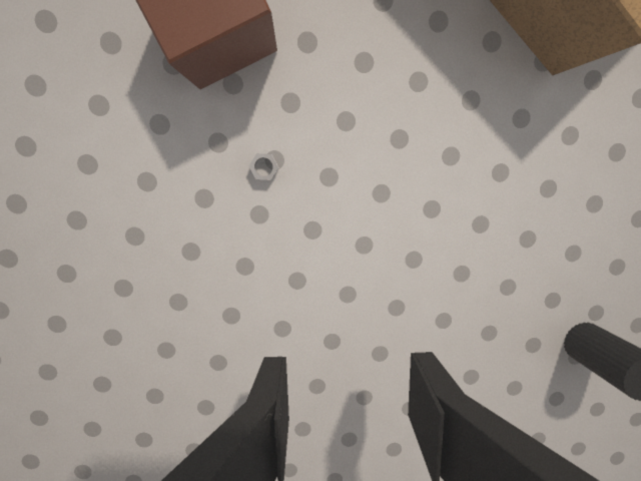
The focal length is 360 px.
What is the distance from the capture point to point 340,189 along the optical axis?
145mm

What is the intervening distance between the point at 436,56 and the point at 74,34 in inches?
5.19

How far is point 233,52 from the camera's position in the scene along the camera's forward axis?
0.115 meters

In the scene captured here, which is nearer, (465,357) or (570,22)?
(570,22)

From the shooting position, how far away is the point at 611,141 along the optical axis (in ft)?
0.489

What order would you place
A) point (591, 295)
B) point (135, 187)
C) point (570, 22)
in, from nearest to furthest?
point (570, 22) < point (135, 187) < point (591, 295)

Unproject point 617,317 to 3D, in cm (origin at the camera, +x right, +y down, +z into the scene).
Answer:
(13.5, 3.5, 16.5)

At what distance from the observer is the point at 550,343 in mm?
165

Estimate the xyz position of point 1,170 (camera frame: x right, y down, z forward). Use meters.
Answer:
(-0.120, -0.026, 0.136)

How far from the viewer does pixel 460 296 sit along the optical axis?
0.158 metres

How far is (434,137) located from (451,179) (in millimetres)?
18

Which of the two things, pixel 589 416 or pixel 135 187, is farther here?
pixel 589 416

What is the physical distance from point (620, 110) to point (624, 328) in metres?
0.096

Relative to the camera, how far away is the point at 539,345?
0.165 metres

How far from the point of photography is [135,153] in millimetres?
138

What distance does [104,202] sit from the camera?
14.0 cm

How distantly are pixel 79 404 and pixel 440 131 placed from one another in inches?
7.45
